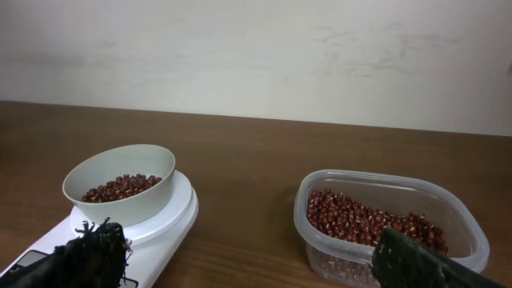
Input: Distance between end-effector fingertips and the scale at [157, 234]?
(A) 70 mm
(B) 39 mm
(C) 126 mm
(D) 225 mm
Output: (D) 225 mm
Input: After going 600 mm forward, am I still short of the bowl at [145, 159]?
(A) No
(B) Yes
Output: (A) No
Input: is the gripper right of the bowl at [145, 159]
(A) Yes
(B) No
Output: (A) Yes
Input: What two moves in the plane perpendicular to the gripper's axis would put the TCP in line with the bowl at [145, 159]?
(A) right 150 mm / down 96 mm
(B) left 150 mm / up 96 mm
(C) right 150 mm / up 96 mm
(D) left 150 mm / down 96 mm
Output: (D) left 150 mm / down 96 mm
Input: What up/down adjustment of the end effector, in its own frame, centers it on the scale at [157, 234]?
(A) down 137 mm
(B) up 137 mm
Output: (A) down 137 mm
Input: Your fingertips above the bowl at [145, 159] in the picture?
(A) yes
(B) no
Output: (B) no
